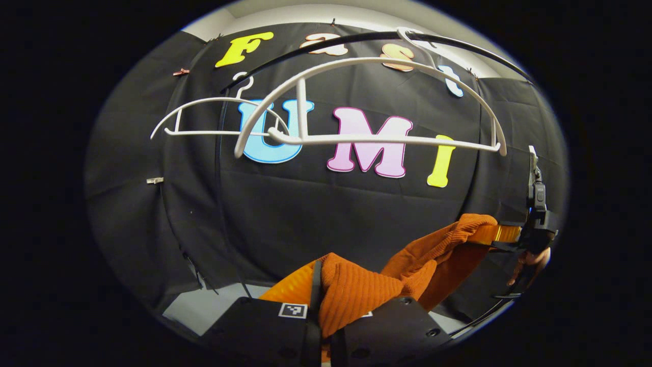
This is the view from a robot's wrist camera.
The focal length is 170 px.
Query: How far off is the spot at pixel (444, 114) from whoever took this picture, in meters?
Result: ~0.558 m.
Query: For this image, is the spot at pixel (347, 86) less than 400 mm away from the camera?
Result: No.
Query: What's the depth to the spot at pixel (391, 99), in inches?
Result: ~23.0 in.
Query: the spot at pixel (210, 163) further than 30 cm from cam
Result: Yes.
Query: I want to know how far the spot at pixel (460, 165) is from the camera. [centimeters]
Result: ~60.9 cm.
